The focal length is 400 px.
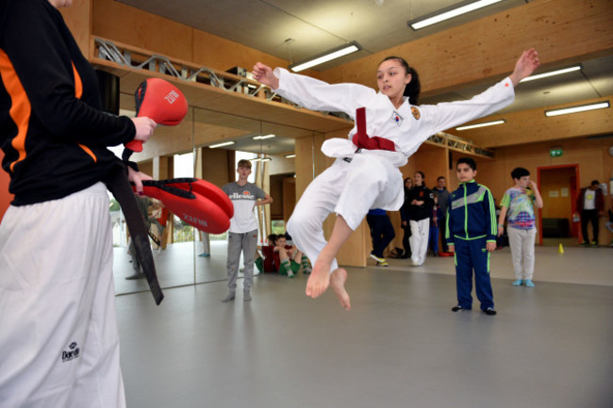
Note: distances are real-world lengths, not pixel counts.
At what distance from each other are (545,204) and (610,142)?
6961mm

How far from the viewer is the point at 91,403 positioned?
116cm

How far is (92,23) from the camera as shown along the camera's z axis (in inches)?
224

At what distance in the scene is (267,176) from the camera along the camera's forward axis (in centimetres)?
776

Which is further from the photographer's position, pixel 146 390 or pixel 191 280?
pixel 191 280

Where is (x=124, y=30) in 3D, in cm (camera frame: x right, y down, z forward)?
(-270, -258, 595)

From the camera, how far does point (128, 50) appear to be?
4.78m

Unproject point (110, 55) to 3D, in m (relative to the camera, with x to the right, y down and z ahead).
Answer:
(-2.23, -1.70, 4.56)

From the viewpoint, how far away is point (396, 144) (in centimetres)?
208

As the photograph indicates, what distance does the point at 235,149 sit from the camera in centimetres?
731

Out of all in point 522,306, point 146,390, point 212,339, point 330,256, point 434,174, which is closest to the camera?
point 330,256

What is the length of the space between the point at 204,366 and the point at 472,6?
5.01m

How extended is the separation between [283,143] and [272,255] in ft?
7.92

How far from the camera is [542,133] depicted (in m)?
12.6

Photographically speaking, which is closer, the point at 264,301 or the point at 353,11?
the point at 264,301

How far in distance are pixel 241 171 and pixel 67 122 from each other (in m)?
4.35

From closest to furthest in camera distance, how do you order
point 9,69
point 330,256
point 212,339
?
1. point 9,69
2. point 330,256
3. point 212,339

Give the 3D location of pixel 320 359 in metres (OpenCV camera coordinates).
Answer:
(0.10, 1.16, 2.97)

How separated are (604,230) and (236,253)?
40.1ft

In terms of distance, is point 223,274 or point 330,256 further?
point 223,274

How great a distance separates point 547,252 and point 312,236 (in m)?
10.9

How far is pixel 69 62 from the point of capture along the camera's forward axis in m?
1.12

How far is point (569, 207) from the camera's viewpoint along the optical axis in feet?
58.4
